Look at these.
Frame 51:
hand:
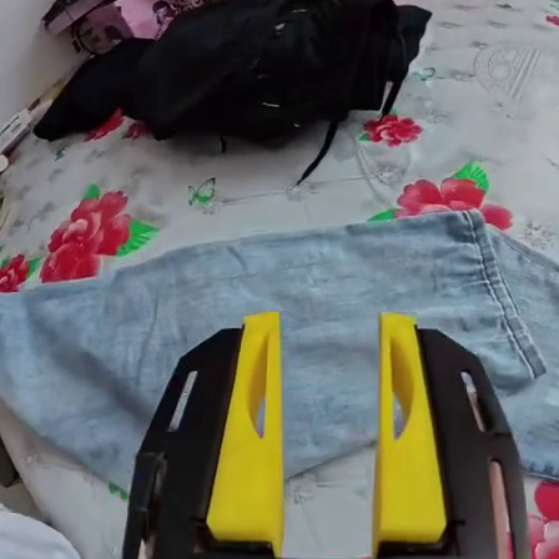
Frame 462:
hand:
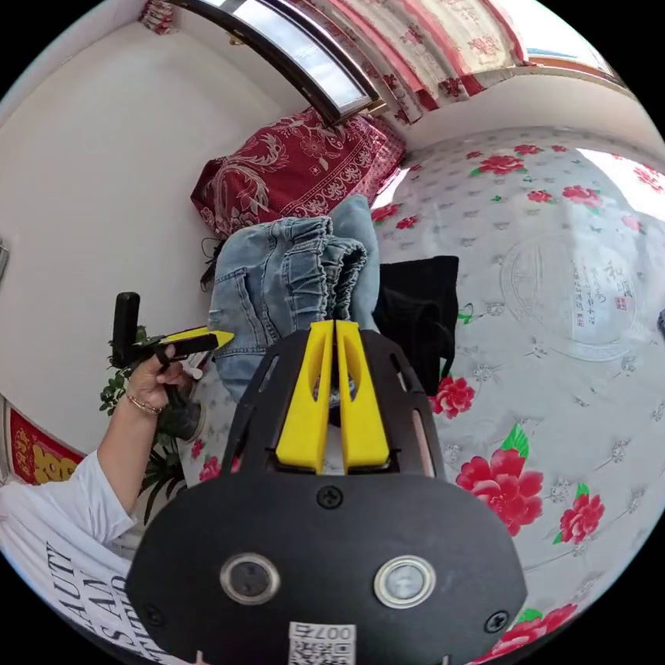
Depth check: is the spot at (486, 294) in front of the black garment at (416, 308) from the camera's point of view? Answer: No
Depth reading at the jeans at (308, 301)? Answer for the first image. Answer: 42.7 centimeters
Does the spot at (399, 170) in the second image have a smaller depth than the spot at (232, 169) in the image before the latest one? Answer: No
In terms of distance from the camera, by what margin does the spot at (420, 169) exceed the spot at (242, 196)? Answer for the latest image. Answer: 25.4 centimeters
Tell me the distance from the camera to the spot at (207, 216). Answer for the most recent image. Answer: 105.5 centimeters
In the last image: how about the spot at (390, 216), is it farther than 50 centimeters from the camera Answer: Yes
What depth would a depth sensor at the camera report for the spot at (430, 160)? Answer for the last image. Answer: 102.8 centimeters
